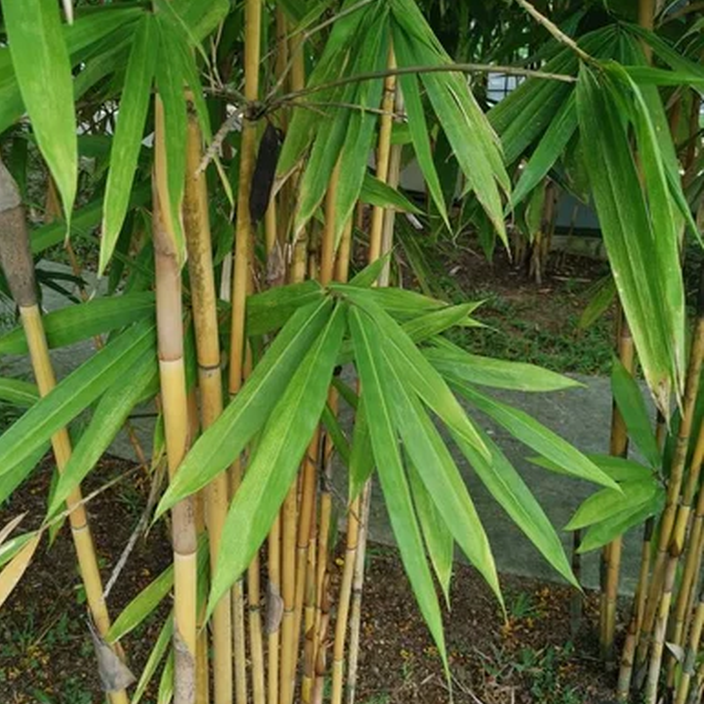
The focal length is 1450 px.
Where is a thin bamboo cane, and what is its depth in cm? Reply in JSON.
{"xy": [63, 441], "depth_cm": 127.4}
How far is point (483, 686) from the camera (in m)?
1.803
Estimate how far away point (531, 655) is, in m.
1.848
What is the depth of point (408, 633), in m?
1.891
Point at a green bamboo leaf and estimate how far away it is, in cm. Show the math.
Location: (394, 476)
Edges: (353, 308), (445, 670)
Size in pixels = sqrt((445 - 353)**2 + (670 - 308)**2) = 374 px
Physical size ~ 29.3 cm
Depth = focal length * physical size / size in pixels = 1450 * 29.3 / 374 = 113.6 cm
